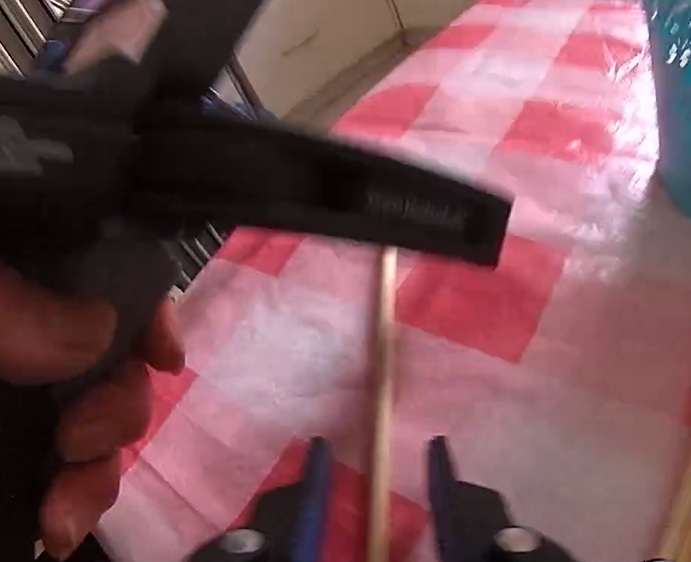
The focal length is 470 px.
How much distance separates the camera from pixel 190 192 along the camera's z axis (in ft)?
0.237

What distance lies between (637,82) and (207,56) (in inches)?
10.30

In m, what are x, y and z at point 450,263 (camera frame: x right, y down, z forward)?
(0.041, -0.007, 0.183)

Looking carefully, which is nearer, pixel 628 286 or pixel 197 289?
pixel 628 286

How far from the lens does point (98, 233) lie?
0.066 metres

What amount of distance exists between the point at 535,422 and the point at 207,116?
0.394ft

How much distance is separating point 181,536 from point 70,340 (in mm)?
107

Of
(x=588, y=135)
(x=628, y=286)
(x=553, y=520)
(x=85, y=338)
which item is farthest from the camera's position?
(x=588, y=135)

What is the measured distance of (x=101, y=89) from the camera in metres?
0.058

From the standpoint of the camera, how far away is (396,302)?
17.9cm

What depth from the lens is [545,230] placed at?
0.177 metres

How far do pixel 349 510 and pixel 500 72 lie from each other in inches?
10.57

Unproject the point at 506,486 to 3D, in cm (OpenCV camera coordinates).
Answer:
(4.6, 5.8, 11.9)

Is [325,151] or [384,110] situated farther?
[384,110]

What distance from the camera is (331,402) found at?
6.28 inches

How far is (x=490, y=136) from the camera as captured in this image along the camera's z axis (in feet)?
0.756

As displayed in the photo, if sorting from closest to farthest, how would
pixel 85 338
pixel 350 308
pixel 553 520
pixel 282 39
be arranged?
pixel 85 338, pixel 553 520, pixel 350 308, pixel 282 39

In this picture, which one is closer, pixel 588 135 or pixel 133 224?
pixel 133 224

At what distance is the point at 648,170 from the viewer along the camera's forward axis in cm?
17.9

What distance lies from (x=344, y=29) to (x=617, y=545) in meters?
1.432

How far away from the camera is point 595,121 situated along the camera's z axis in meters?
0.212

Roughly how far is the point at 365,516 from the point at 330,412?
0.132ft

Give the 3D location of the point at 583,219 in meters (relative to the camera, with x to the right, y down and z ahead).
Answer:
(0.096, -0.027, 0.174)
